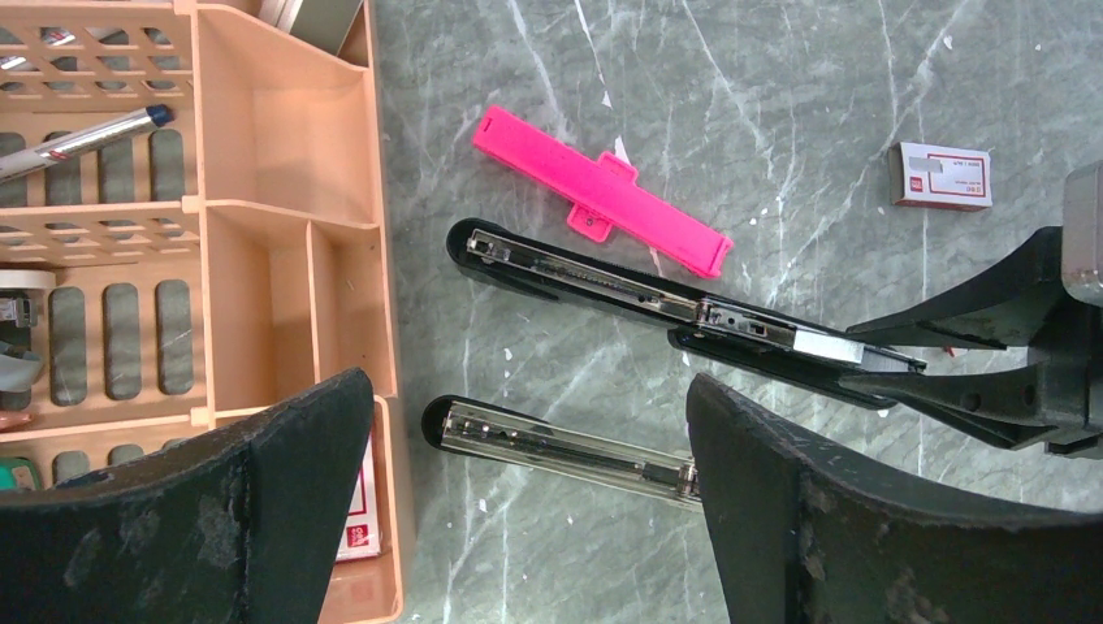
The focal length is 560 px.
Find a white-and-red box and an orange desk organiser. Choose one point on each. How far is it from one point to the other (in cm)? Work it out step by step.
White-and-red box: at (939, 176), depth ≈ 36.4 cm
Orange desk organiser: at (269, 237), depth ≈ 26.0 cm
Difference in the image plane ≈ 39.0 cm
Depth difference = 36.4 − 26.0 = 10.4 cm
Distance = √(difference in the image plane² + depth difference²) = √(39.0² + 10.4²) = 40.4 cm
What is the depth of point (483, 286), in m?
0.315
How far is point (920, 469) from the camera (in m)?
0.351
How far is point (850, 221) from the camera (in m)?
0.362
